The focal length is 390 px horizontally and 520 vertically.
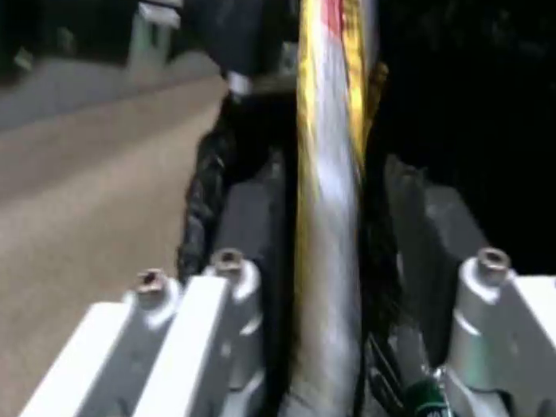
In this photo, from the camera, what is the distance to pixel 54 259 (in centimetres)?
56.3

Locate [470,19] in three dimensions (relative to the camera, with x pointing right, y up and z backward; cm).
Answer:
(10.6, 7.8, -20.2)

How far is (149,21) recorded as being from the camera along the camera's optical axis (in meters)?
0.158

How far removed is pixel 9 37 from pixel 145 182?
0.498m

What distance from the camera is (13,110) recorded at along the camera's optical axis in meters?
0.672

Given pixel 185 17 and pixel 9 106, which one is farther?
pixel 9 106

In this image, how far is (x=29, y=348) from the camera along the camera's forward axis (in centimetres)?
50.2

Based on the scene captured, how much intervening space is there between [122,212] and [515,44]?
0.542 meters

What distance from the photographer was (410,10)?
20.7cm

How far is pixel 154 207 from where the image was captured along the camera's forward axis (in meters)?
0.598

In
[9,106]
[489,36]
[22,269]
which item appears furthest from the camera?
[9,106]

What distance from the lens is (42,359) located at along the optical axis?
1.616ft

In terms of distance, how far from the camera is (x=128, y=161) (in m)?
0.648

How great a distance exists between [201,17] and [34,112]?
657mm

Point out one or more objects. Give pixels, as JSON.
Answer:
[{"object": "wrapper", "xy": [329, 159]}]

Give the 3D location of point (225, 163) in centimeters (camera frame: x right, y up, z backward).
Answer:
(-2.6, 1.7, -19.3)

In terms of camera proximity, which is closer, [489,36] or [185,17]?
[185,17]

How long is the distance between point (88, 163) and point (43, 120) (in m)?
0.129
